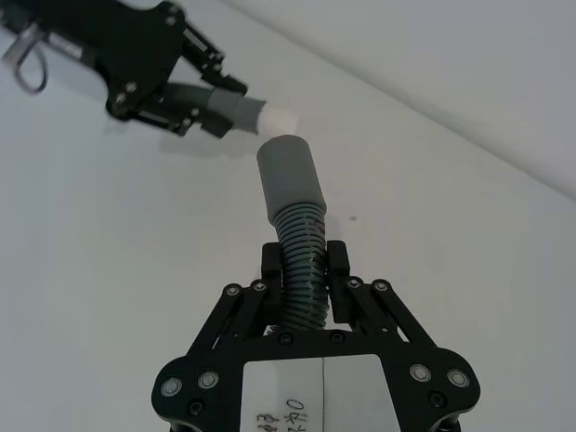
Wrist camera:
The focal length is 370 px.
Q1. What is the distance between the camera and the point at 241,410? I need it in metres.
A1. Around 0.099 m.

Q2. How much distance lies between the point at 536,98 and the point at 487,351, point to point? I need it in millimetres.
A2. Estimated: 222 mm.

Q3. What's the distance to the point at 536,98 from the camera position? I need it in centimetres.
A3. It's roughly 31.2 cm from the lens.

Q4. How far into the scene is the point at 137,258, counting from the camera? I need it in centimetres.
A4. Roughly 28.5 cm from the viewpoint.

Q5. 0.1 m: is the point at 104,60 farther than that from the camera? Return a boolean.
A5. True

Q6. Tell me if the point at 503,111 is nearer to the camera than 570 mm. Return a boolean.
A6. True

